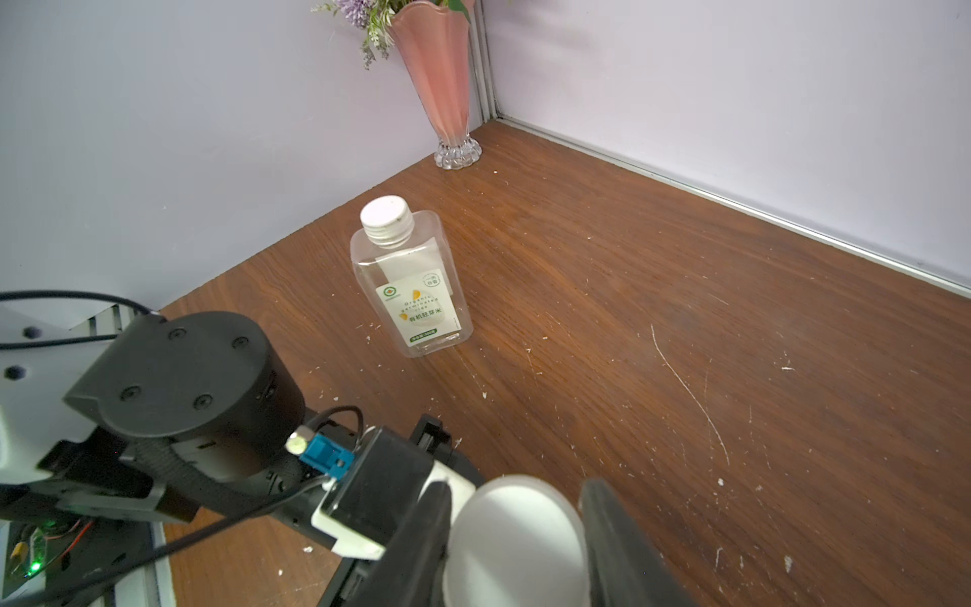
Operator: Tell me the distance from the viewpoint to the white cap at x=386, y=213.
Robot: 27.9 cm
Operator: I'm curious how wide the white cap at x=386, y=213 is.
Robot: 4.0 cm
